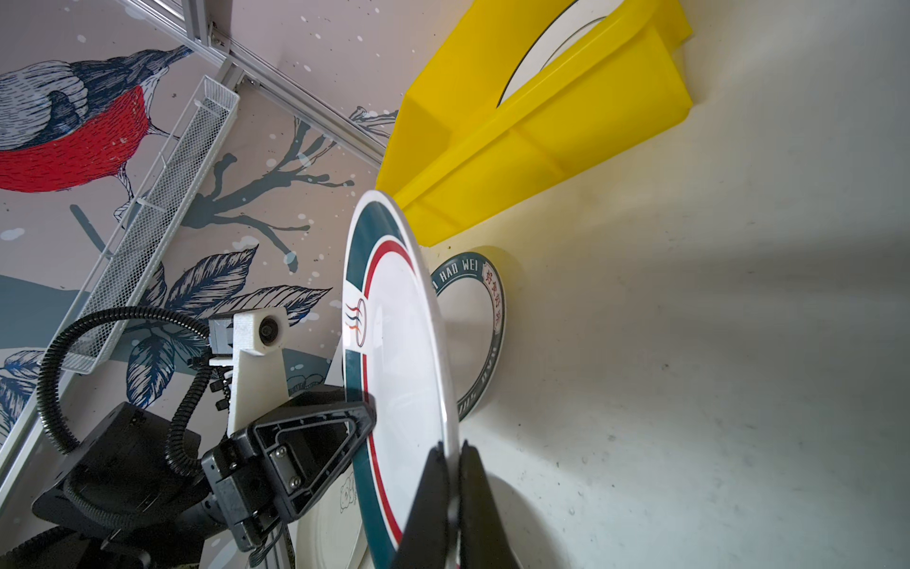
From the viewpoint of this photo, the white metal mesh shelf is 503 millimetres away.
